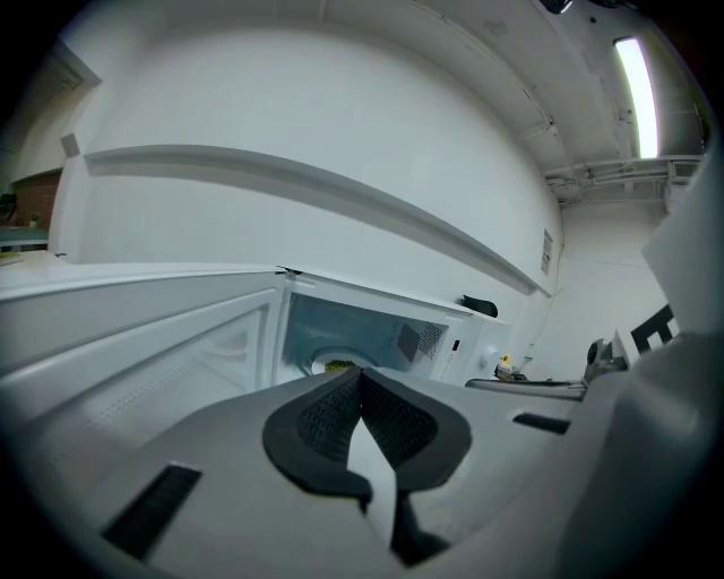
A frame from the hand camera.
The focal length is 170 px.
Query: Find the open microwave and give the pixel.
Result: column 363, row 334
